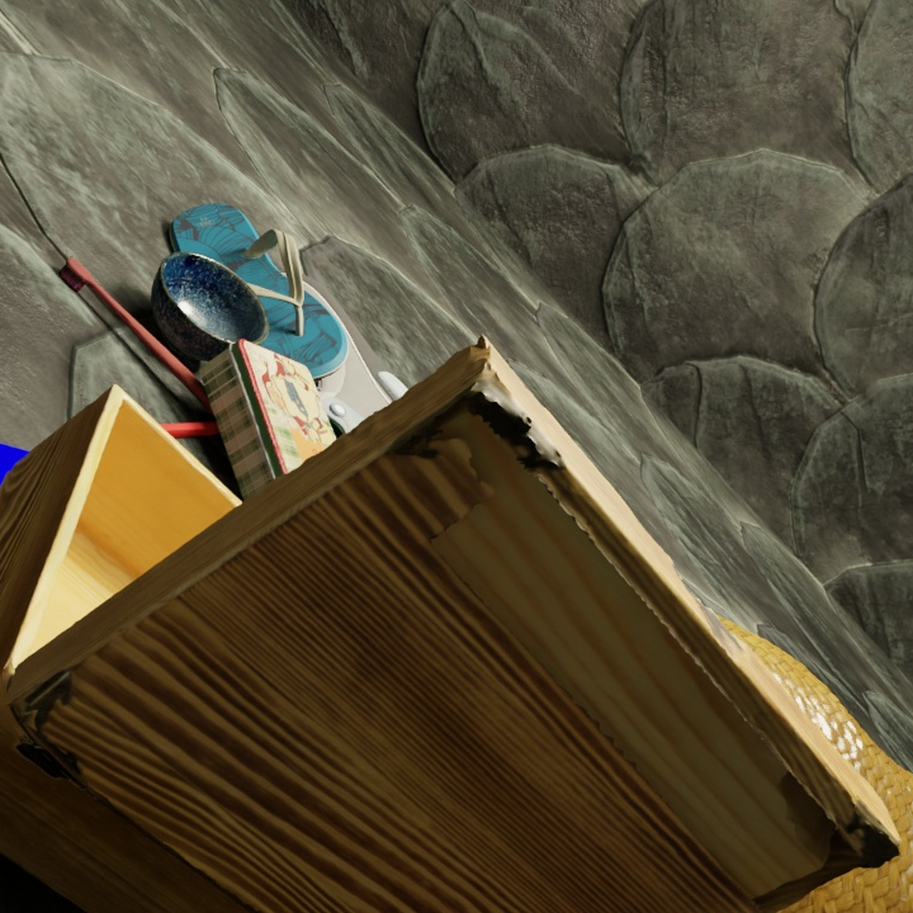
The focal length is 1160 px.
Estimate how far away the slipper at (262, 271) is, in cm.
114.2
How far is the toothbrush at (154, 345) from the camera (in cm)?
98.5
